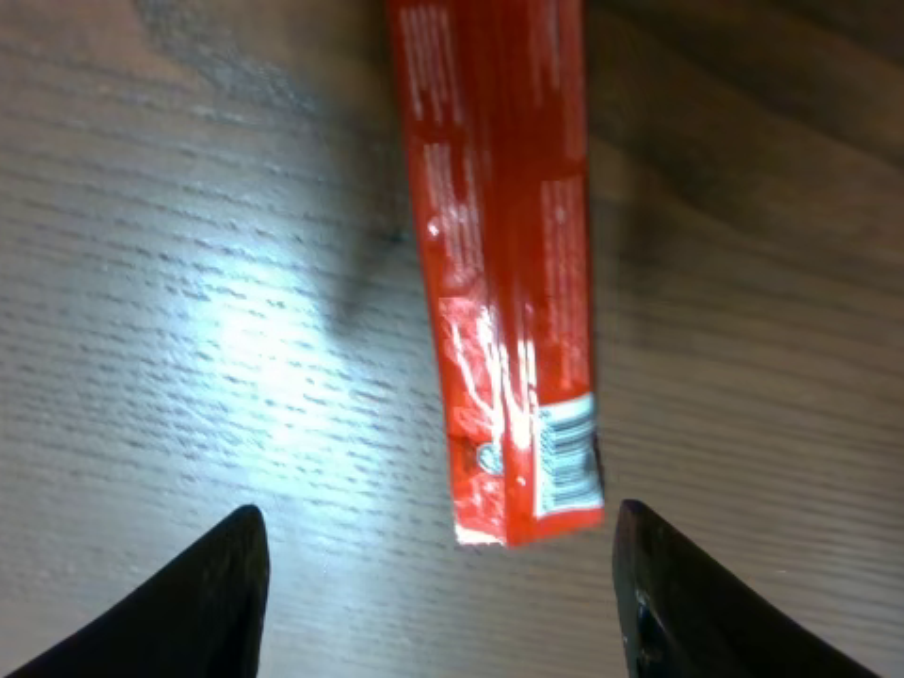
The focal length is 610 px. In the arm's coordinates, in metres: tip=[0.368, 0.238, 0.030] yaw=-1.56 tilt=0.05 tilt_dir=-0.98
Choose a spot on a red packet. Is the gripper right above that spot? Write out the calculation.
Red packet: pixel (486, 53)
Where the gripper would land: (425, 426)
Gap right in the image ~ 0.009 m
Gap up in the image ~ 0.072 m
Image right, in the arm's axes = (cos(yaw), sin(yaw)) = (cos(-1.56), sin(-1.56)) = (0.011, -1.000)
Image up, in the arm's axes = (-sin(yaw), cos(yaw)) = (1.000, 0.011)
Move = gap right * image right + gap up * image up = 0.009 * (0.011, -1.000) + 0.072 * (1.000, 0.011) = (0.072, -0.008) m
Goal = tip + move = (0.368, 0.238) + (0.072, -0.008) = (0.440, 0.230) m
Length of the move = sqrt(0.072**2 + (-0.008)**2) = 0.072 m
Lined up (within 0.02 m)? 0.072 >= 0.02, so no
